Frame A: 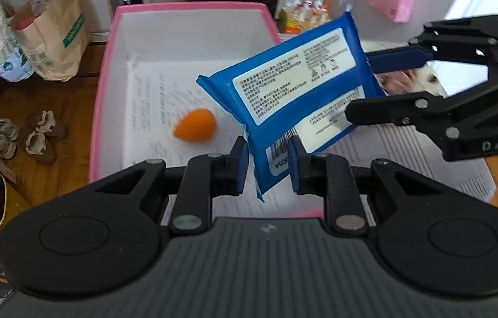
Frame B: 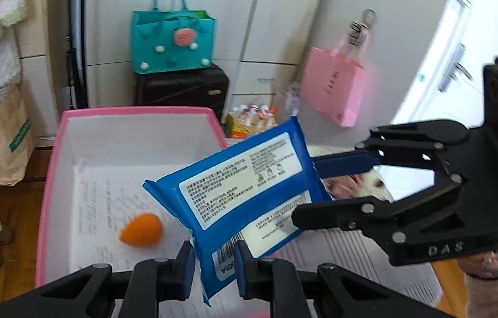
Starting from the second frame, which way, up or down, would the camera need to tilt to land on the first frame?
down
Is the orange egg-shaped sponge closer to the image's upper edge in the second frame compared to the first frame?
no
